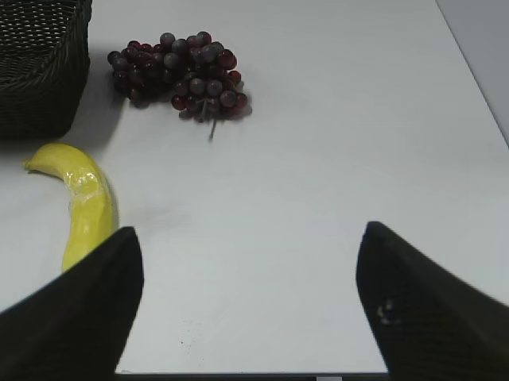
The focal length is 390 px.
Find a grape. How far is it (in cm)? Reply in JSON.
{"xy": [181, 76], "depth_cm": 45.2}
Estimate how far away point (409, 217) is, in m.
0.366
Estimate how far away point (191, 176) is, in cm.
40.1
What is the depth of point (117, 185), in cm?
39.7
